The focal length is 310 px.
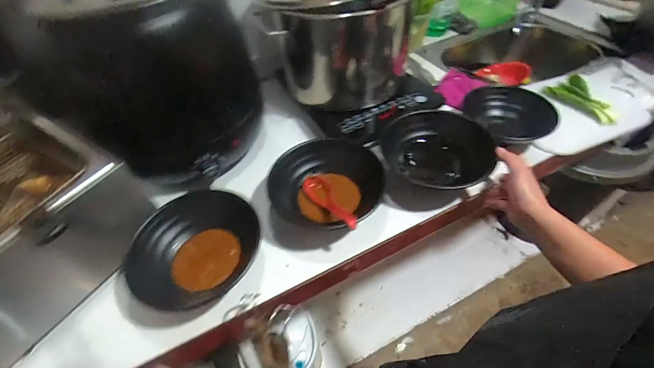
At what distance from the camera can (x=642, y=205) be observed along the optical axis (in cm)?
139.6

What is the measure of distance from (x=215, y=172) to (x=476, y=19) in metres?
0.907

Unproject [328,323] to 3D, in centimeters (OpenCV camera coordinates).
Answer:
(0.4, 55.5, 124.4)

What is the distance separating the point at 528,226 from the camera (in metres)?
0.422

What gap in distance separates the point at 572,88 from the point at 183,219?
0.841 meters

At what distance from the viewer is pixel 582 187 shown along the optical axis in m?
1.011

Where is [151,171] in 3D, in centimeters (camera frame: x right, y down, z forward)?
(-31.3, -2.2, 55.3)

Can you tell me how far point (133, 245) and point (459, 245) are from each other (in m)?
1.305

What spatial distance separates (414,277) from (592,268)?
1.008 m

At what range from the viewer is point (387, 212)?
1.756ft

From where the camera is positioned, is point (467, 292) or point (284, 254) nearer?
point (284, 254)

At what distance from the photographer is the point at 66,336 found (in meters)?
0.455

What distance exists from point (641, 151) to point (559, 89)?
50.6 cm

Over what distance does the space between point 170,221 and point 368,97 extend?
1.534 ft

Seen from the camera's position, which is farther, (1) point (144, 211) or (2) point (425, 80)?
(2) point (425, 80)

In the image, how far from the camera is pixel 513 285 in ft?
4.386

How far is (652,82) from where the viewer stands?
0.691 m

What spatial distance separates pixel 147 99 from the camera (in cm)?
47.0

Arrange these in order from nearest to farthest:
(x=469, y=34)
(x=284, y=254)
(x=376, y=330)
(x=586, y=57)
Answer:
(x=284, y=254) < (x=586, y=57) < (x=469, y=34) < (x=376, y=330)

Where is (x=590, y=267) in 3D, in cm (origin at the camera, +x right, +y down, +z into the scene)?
(32.3, 10.2, 38.2)

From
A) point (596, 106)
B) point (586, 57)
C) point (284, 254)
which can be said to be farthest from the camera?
point (586, 57)

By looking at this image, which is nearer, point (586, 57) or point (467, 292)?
point (586, 57)

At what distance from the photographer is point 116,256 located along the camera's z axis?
0.545 metres
